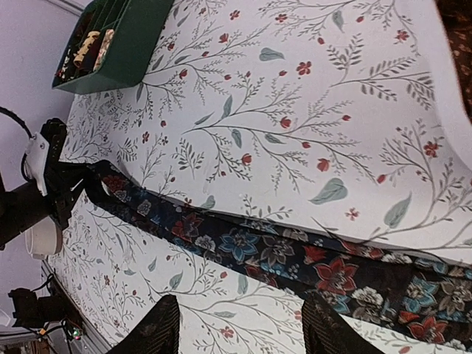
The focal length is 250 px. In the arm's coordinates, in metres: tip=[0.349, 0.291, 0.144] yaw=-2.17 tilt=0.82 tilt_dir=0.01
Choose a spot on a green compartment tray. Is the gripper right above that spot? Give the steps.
Green compartment tray: at (136, 21)
Going straight down, the gripper lands at: (316, 261)
Gap right in the image ≈ -0.215 m
Gap up in the image ≈ 0.336 m
Image right, in the arm's axes = (cos(yaw), sin(yaw)) = (cos(-2.17), sin(-2.17)) = (-0.564, -0.826)
Image up, in the arm's axes = (-sin(yaw), cos(yaw)) = (0.826, -0.564)
Move = gap right × image right + gap up × image up = -0.215 × (-0.564, -0.826) + 0.336 × (0.826, -0.564) = (0.399, -0.012) m
Target = tip + move = (0.349, 0.291) + (0.399, -0.012) = (0.748, 0.279) m
Length of the move = √(0.399² + (-0.012)²) = 0.399 m
Lined up (within 0.02 m)? 0.399 ≥ 0.02, so no
